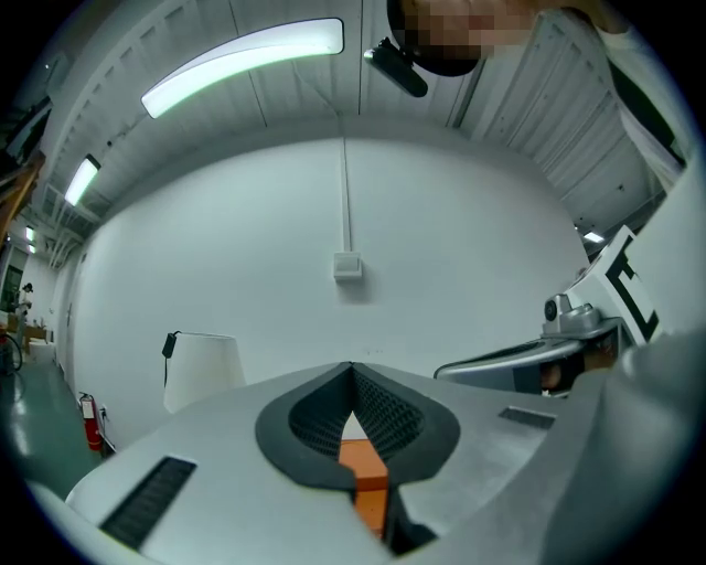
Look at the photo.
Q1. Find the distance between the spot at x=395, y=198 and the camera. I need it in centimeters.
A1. 65.7 cm

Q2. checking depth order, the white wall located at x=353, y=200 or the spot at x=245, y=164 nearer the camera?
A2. the white wall located at x=353, y=200

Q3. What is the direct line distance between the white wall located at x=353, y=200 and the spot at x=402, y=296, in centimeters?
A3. 43.3 cm

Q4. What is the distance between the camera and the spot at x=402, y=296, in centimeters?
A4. 52.8 cm

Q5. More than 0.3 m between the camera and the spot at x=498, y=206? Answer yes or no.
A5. yes

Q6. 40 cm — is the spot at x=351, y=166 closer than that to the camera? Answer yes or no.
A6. no

